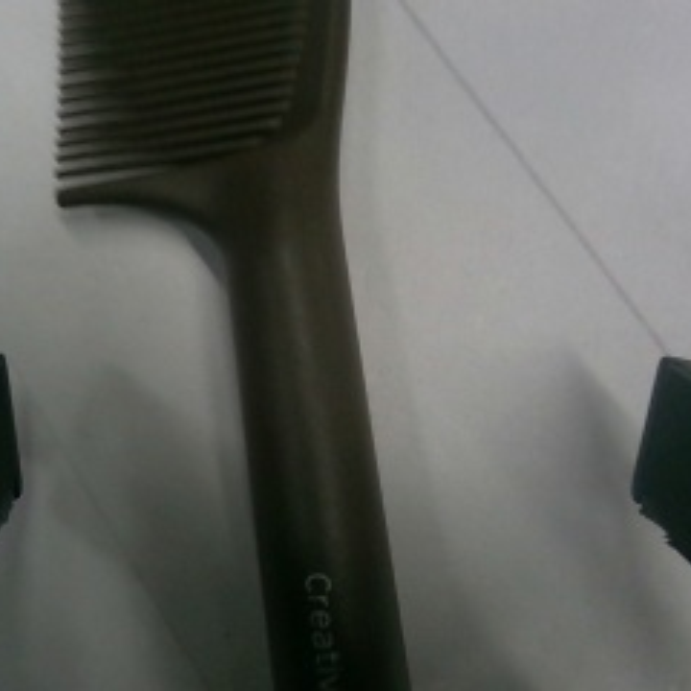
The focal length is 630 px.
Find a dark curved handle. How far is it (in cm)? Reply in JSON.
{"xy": [315, 496], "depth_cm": 8.6}
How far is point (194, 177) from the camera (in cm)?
10.0
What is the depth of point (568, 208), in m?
0.107
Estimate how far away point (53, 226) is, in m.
0.108
